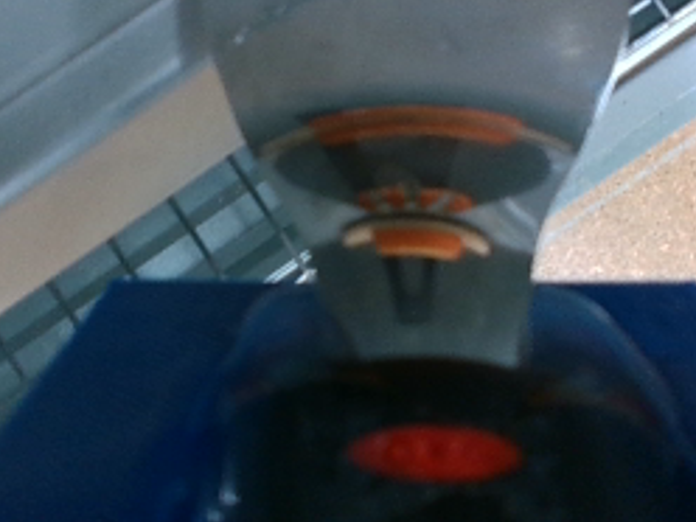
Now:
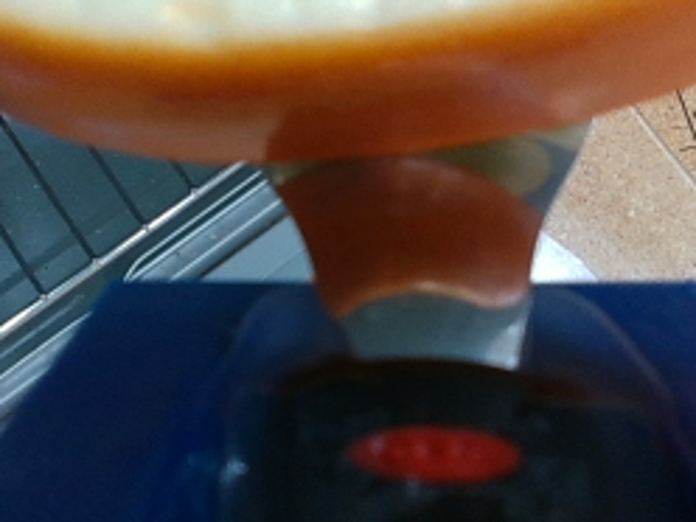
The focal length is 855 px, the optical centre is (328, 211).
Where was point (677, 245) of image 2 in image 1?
out of view
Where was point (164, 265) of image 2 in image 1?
hidden
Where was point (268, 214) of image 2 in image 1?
hidden
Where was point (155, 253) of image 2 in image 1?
hidden
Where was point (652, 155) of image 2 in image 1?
out of view
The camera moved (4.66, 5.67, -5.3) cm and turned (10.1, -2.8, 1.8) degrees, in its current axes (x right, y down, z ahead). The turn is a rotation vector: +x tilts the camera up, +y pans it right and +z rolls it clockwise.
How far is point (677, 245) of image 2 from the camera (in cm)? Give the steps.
In image 1: out of view, so can't triangulate
Estimated depth ≈ 37.5 cm
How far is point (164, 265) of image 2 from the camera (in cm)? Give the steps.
In image 1: hidden, so can't triangulate
Estimated depth ≈ 29.7 cm
